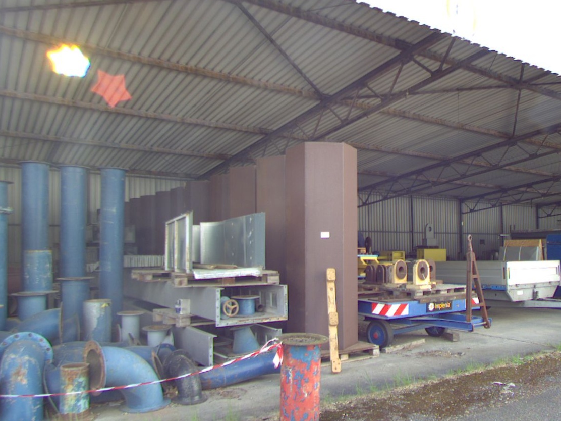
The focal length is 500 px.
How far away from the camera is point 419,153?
57.7 ft

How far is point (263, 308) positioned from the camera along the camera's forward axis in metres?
6.11

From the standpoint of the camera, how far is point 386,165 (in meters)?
19.7

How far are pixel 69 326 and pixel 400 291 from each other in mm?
4302

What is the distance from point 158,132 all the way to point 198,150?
2117 millimetres

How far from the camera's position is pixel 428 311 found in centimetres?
676

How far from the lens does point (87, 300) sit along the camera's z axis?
21.3ft

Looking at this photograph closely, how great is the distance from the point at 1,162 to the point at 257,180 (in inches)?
479

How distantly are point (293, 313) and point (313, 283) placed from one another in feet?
1.70

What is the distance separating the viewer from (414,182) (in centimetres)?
2303

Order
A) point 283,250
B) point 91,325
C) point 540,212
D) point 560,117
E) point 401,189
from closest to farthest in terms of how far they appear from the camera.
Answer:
1. point 91,325
2. point 283,250
3. point 560,117
4. point 401,189
5. point 540,212

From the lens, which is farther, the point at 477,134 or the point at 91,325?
the point at 477,134

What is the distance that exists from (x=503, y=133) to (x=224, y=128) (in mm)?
8813

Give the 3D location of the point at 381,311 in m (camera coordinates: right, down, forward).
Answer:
(1.35, 1.30, 6.55)

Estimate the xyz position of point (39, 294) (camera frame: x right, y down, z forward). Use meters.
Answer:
(-2.92, 0.99, 6.38)

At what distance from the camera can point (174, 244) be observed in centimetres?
642

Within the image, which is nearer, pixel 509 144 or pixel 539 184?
pixel 509 144

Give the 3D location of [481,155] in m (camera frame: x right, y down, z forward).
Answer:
(7.69, -2.05, 18.68)

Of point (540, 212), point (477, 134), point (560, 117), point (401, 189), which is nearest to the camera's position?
point (560, 117)

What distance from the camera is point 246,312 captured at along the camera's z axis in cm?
580

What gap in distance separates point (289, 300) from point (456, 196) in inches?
880

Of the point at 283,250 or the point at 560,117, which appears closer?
the point at 283,250

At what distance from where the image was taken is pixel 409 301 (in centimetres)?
661
